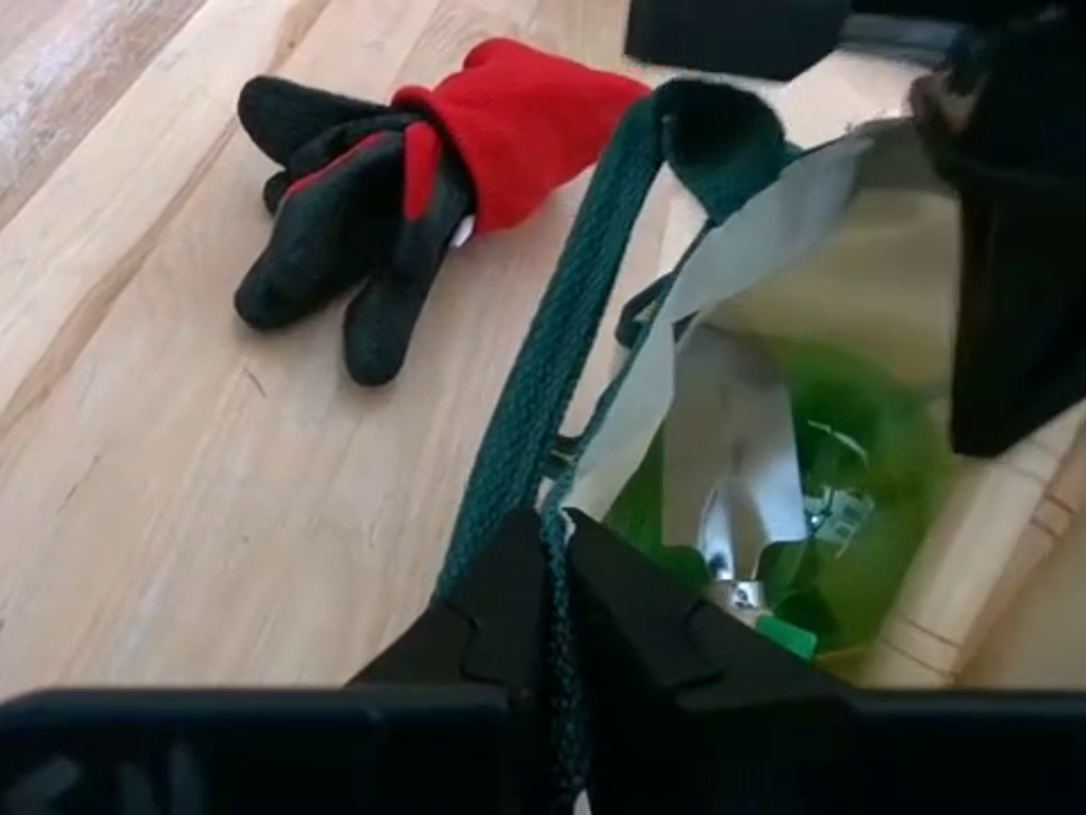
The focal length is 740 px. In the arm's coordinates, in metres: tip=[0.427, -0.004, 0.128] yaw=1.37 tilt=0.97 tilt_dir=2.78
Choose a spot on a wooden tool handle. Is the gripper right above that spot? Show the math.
Wooden tool handle: pixel (971, 567)
Going straight down, the gripper lands at: (408, 715)
Error right in the image ≈ 0.115 m
Error up in the image ≈ 0.019 m
Image right, in the arm's axes = (cos(yaw), sin(yaw)) = (cos(1.37), sin(1.37)) = (0.199, 0.980)
Image up, in the arm's axes = (-sin(yaw), cos(yaw)) = (-0.980, 0.199)
Move = error right × image right + error up × image up = 0.115 × (0.199, 0.980) + 0.019 × (-0.980, 0.199) = (0.004, 0.116) m
New position = tip + move = (0.427, -0.004) + (0.004, 0.116) = (0.431, 0.112) m
Length of the move = √(0.004² + 0.116²) = 0.116 m
Lined up (within 0.02 m)? 0.116 ≥ 0.02, so no
